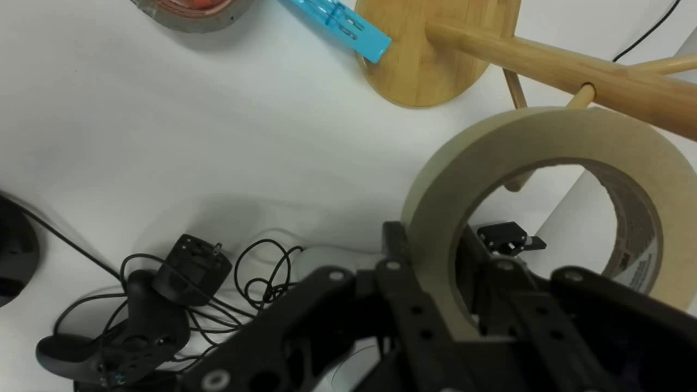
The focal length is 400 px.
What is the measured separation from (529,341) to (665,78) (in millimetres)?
182

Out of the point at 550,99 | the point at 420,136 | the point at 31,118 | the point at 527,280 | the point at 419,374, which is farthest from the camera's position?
the point at 550,99

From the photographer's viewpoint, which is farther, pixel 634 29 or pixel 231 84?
pixel 634 29

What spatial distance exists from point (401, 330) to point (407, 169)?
0.404 m

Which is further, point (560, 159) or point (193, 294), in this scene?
point (193, 294)

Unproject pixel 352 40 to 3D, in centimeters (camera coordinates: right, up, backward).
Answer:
(0.1, 12.8, -32.6)

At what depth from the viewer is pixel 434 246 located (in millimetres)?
145

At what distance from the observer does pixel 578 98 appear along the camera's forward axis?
0.711 feet

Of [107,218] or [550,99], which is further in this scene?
[550,99]

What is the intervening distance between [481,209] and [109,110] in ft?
1.489

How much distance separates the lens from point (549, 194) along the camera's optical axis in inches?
22.85

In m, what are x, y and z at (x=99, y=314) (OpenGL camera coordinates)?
(-0.286, -0.134, -0.456)

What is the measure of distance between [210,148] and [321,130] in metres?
0.114

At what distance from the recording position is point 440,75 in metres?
0.417

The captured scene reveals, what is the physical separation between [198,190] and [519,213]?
1.441 feet

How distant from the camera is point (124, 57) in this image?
0.340 meters

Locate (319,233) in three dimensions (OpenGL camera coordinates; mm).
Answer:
(-38, -45, -492)

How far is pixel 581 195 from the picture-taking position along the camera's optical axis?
581 millimetres

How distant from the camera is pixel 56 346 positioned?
1.450ft

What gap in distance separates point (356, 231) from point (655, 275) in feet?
1.223

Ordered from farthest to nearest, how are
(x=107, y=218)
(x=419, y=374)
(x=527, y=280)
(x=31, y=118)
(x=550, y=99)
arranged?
1. (x=550, y=99)
2. (x=107, y=218)
3. (x=31, y=118)
4. (x=527, y=280)
5. (x=419, y=374)

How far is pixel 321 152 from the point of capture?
43.9cm

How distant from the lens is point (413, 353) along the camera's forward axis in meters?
0.082
